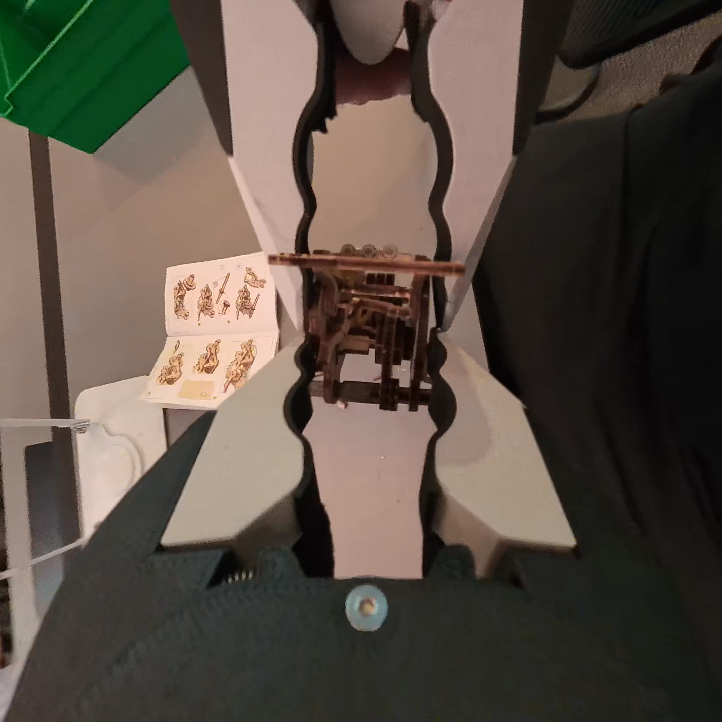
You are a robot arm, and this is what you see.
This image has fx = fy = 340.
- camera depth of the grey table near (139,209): 46.5 centimeters.
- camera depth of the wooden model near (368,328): 13.9 centimeters.
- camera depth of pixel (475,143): 10.2 centimeters.
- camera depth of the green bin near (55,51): 37.7 centimeters.
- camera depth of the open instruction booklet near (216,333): 40.4 centimeters.
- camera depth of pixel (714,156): 22.2 centimeters.
